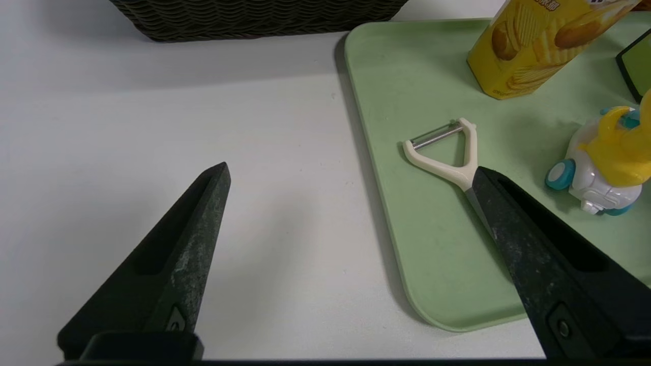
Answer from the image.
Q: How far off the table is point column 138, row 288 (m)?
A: 0.157 metres.
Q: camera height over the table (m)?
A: 0.233 metres.
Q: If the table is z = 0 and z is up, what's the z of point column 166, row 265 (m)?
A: 0.153 metres.
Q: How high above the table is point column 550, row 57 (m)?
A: 0.060 metres.
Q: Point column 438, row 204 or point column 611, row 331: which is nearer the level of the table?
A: Point column 438, row 204.
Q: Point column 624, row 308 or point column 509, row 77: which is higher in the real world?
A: Point column 624, row 308.
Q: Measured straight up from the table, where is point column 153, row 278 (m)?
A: 0.156 metres.
